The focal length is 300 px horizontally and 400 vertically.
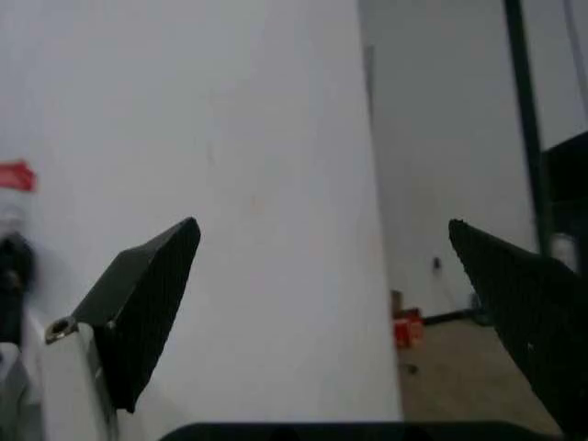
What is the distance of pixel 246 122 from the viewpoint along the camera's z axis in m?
0.44

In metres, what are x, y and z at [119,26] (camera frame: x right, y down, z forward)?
(-0.246, -0.211, 0.428)

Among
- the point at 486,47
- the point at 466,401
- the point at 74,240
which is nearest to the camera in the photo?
the point at 74,240

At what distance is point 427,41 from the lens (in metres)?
2.18

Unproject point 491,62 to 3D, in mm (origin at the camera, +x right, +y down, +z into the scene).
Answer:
(1510, -895, 2213)

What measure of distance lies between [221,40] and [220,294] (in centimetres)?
27.9

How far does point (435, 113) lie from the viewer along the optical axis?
87.52 inches

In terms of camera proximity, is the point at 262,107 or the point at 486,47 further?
the point at 486,47

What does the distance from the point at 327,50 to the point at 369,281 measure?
0.898 feet

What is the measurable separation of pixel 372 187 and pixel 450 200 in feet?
6.92

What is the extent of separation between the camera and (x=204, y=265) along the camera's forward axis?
0.42 metres

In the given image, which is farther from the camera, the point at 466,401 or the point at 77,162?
the point at 466,401

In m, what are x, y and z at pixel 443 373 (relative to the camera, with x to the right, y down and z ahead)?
(0.778, 0.579, 1.507)

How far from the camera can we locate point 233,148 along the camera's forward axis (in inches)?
17.12

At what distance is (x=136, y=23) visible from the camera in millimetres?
431

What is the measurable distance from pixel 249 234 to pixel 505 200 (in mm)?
2523

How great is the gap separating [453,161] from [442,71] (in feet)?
1.67

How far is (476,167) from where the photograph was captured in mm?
2256

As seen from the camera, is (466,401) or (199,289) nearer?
(199,289)

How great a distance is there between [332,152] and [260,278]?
0.582 ft

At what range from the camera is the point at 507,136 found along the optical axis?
2272 mm

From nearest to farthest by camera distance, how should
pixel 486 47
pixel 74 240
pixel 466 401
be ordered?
pixel 74 240, pixel 466 401, pixel 486 47

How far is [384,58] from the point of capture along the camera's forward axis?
7.149ft
